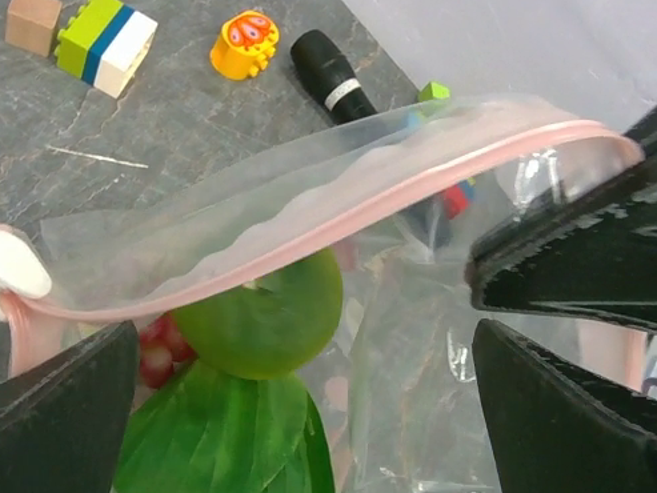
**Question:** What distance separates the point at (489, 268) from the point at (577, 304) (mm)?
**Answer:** Around 22 mm.

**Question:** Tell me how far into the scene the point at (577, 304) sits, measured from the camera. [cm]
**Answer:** Around 13.2 cm.

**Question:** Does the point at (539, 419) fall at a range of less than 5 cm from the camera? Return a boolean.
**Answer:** False

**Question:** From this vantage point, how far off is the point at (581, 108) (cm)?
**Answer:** Around 59.5 cm.

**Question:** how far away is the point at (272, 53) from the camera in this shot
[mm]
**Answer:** Around 518 mm.

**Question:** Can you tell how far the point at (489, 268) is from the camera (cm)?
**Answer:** Around 13.1 cm.

